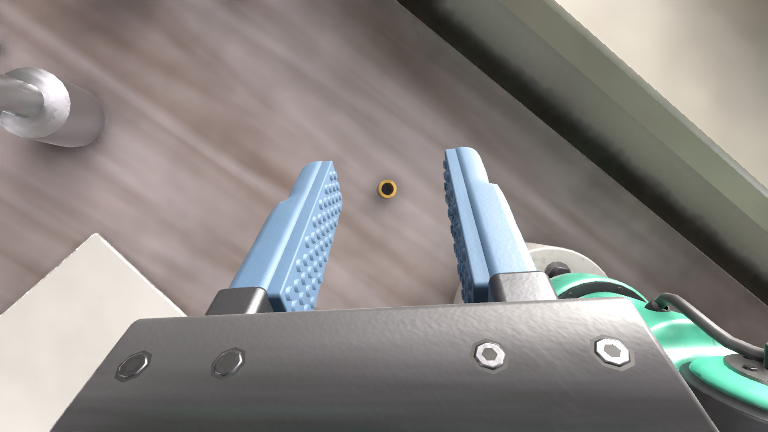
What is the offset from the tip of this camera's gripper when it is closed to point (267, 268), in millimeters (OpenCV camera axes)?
(-27, 24, -46)

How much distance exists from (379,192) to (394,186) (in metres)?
0.014

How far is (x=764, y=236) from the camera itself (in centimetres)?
34.2

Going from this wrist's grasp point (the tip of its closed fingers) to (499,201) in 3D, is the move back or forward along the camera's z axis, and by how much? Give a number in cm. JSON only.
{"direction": "back", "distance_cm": 3.7}

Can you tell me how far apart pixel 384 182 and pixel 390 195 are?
1.3 centimetres

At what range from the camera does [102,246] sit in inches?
11.26

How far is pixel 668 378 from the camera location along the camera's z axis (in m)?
0.039

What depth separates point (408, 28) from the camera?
12.74 inches

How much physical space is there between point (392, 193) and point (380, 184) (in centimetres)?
1.3

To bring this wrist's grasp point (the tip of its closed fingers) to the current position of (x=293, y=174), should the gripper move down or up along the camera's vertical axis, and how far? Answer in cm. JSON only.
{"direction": "up", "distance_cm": 2.4}

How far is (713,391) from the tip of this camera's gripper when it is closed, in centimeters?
16.0

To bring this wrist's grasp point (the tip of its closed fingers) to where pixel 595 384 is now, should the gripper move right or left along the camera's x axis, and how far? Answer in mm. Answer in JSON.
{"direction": "right", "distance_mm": 22}

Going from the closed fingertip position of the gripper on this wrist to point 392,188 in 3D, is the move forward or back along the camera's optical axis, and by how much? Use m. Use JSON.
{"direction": "forward", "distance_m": 0.194}

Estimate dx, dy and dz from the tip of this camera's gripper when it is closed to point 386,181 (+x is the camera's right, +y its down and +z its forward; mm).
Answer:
(0, -17, 186)

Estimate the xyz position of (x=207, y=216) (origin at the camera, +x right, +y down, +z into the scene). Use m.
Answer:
(-0.153, 0.000, 0.301)

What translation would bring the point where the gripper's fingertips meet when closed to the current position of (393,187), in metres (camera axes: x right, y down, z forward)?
(0.006, -0.012, 0.188)

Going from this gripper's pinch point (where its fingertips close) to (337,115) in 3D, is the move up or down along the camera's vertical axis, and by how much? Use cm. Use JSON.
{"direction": "up", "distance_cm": 7.8}

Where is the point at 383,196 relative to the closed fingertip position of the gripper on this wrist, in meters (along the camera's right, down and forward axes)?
(-0.003, -0.004, 0.186)

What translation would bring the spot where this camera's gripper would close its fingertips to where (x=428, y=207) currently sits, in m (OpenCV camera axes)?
(0.040, 0.005, 0.209)

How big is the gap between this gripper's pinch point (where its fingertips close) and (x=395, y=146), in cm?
21.0
